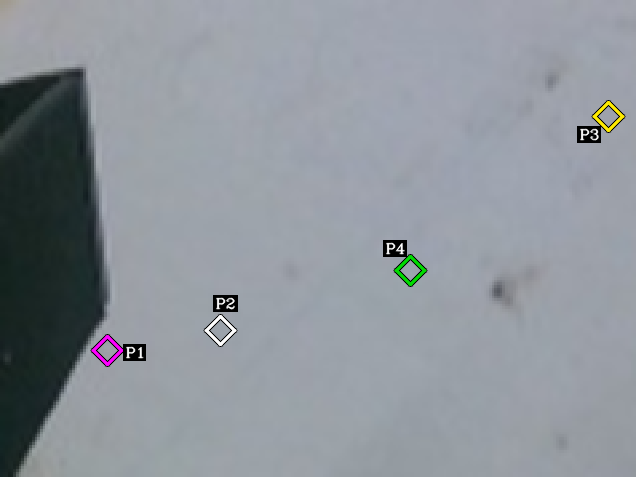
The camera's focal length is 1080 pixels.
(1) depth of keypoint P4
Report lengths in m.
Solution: 0.282 m
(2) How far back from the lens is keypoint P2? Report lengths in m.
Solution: 0.287 m
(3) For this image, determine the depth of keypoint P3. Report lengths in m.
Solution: 0.296 m
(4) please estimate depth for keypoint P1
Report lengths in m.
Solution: 0.294 m
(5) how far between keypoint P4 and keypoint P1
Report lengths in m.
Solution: 0.082 m
